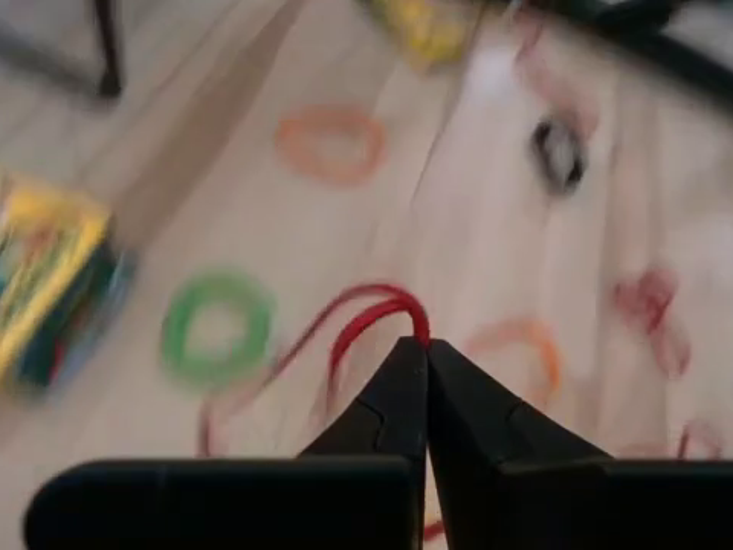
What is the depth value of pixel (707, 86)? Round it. It's 47 centimeters away.
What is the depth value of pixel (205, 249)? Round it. It's 25 centimeters away.
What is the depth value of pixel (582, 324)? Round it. It's 30 centimeters away.
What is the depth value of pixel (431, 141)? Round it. It's 34 centimeters away.
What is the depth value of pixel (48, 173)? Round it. It's 25 centimeters away.
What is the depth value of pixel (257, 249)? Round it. It's 26 centimeters away.
